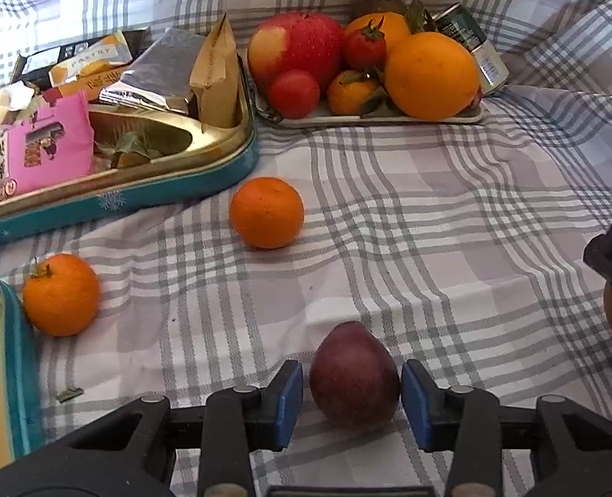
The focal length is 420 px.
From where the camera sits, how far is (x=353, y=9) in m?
0.363

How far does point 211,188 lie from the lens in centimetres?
24.3

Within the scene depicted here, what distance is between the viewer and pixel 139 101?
0.252 metres

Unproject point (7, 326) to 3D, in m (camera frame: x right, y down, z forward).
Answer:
(-0.137, 0.032, 0.153)

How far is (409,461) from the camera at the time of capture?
0.152 m

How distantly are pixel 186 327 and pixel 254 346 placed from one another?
1.36 inches

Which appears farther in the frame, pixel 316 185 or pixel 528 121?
pixel 528 121

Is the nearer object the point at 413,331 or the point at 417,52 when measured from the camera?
the point at 413,331

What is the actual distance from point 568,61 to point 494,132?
0.422 ft

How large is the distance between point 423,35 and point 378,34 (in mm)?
32

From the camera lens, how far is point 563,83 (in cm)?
32.6

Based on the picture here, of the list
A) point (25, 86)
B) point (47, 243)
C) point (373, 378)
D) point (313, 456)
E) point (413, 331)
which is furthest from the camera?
point (25, 86)

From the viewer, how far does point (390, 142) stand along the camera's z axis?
293 mm

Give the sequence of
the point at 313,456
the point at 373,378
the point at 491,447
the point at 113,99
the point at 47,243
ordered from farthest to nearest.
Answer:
the point at 113,99 > the point at 47,243 > the point at 313,456 > the point at 373,378 > the point at 491,447

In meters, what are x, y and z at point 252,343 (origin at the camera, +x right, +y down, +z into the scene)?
(-0.025, 0.043, 0.189)

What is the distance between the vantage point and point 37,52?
1.060 ft

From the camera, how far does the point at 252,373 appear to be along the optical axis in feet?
0.587

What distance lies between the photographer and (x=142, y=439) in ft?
0.247

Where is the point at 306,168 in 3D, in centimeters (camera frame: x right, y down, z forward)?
(0.0, -5.1, 26.7)

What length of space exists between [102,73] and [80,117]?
0.063 metres

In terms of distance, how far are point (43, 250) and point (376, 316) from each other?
20.2 centimetres

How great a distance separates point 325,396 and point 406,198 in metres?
0.155

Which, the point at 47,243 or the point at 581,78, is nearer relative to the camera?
the point at 47,243
